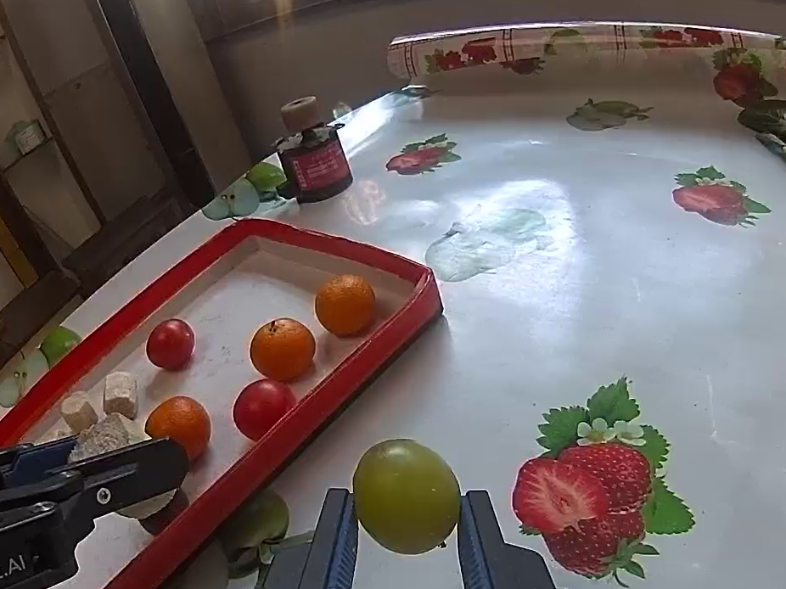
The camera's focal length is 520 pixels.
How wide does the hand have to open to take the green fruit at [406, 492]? To fit around the green fruit at [406, 492], the fingers should spread 2.4 centimeters.
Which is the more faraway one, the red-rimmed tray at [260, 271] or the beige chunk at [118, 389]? Between the red-rimmed tray at [260, 271] and the beige chunk at [118, 389], the greater distance from the camera belongs to the red-rimmed tray.
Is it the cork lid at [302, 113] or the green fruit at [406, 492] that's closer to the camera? Depth-wise, of the cork lid at [302, 113] and the green fruit at [406, 492], the nearer is the green fruit.
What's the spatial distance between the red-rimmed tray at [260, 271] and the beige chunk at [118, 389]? Straight-line distance, the red-rimmed tray at [260, 271] to the beige chunk at [118, 389]: 14.4 centimeters.
